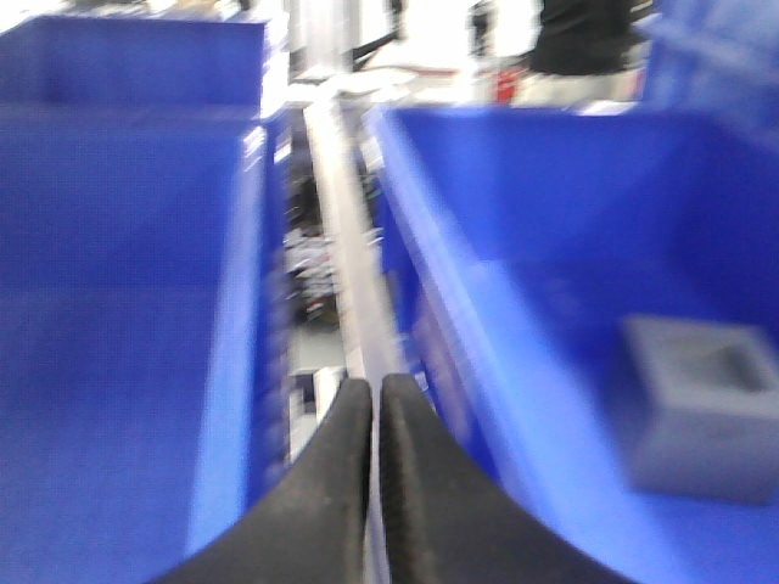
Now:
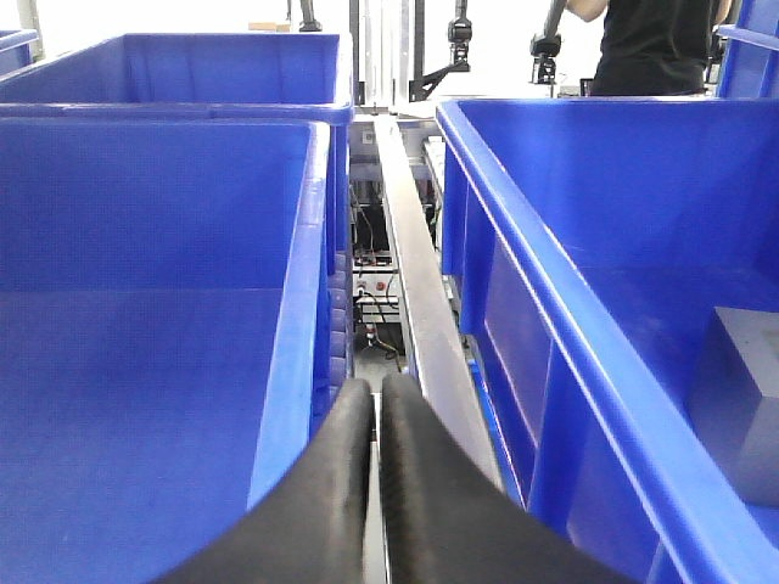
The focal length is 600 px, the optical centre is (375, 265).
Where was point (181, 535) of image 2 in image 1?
[127, 546]
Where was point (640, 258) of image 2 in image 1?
[562, 254]
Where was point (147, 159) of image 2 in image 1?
[78, 161]
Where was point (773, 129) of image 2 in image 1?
[683, 137]
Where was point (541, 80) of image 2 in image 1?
[479, 53]
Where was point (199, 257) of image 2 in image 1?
[134, 257]
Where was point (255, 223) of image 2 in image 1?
[192, 224]
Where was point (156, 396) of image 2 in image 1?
[95, 404]
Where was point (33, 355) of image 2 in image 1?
out of view
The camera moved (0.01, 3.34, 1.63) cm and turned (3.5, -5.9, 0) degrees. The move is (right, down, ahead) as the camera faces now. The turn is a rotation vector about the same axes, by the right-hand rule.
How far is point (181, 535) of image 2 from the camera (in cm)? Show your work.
In image 1: (127, 546)
Lens distortion: small
With the camera's turn undone = (127, 546) rotated by (-3.5, 5.9, 0) degrees = (190, 581)
Shift in y = 581 − 535 = 46 px
Pixels from centre = 581 − 265 = 316 px
Depth = (focal length × move down − pixels from centre × move ahead) / shift = (600 × 3.34 − 316 × 1.63) / 46 = (2004 − 515.08) / 46 = 1488.92 / 46 = 32.4 cm
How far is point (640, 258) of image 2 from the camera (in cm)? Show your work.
In image 1: (562, 254)
Lens distortion: small
With the camera's turn undone = (562, 254) rotated by (-3.5, 5.9, 0) degrees = (632, 291)
Shift in y = 291 − 258 = 33 px
Pixels from centre = 291 − 265 = 26 px
Depth = (focal length × move down − pixels from centre × move ahead) / shift = (600 × 3.34 − 26 × 1.63) / 33 = (2004 − 42.38) / 33 = 1961.62 / 33 = 59.4 cm
